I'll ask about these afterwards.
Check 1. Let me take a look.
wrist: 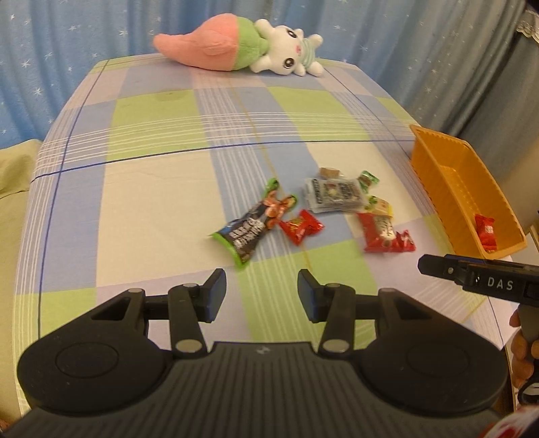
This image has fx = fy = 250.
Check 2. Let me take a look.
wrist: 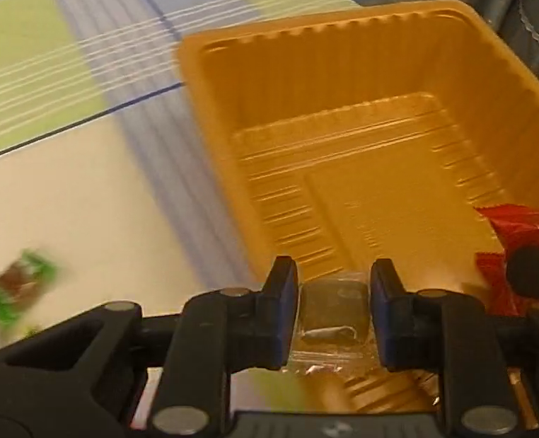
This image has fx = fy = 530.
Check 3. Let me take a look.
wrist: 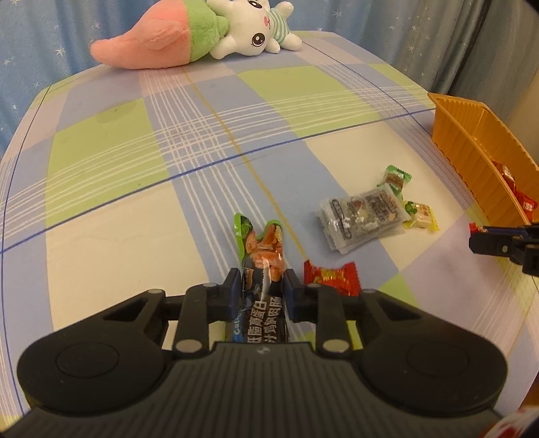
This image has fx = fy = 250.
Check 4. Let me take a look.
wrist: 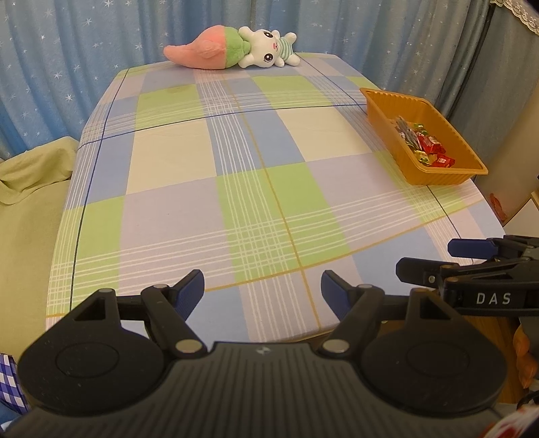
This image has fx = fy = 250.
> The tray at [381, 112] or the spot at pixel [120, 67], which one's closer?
tray at [381, 112]
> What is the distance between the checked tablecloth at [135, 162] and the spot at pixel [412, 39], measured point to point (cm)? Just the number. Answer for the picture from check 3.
128.0
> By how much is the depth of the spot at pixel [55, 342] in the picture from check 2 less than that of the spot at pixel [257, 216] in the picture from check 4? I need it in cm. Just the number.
24.9
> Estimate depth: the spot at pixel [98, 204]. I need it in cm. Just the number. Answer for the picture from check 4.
33.5
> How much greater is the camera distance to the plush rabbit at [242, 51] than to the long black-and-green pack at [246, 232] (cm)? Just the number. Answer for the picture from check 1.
16.9
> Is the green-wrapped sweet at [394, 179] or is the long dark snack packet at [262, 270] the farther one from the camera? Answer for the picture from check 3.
green-wrapped sweet
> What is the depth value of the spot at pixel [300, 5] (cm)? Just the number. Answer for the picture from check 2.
41.9
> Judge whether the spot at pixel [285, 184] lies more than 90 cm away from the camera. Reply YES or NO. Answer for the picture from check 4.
NO
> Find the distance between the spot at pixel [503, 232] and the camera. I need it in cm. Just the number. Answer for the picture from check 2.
19.0
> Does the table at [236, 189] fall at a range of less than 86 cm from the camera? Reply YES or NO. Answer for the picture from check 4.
YES
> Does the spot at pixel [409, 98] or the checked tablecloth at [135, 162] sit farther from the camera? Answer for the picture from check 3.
spot at pixel [409, 98]
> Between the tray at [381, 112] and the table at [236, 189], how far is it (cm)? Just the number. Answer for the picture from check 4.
31.9
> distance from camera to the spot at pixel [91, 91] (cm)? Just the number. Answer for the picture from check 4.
72.5
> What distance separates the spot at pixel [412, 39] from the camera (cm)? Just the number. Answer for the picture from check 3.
81.7
